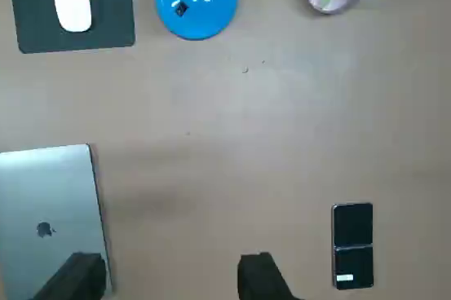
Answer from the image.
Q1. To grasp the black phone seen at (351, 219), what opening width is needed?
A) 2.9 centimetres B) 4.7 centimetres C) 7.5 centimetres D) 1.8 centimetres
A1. C)

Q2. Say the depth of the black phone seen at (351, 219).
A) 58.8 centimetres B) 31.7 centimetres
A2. A)

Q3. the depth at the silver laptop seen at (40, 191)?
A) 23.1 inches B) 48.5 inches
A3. A)

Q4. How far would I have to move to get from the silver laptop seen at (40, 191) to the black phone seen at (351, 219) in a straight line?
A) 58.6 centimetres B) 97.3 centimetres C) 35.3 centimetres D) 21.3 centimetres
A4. A)

